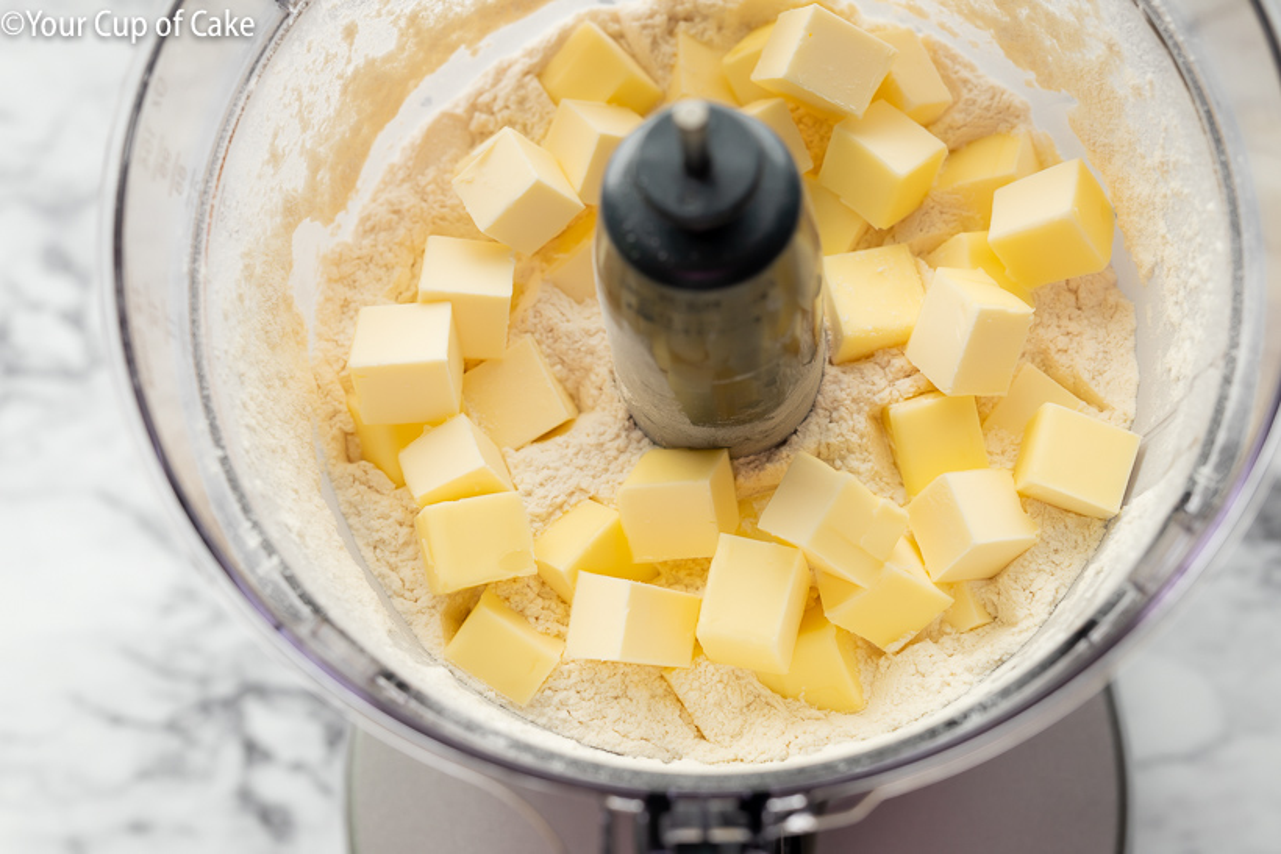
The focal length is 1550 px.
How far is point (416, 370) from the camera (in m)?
0.293
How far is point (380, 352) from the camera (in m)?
0.296
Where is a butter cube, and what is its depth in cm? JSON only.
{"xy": [833, 520], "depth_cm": 28.3}
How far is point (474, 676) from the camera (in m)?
0.288
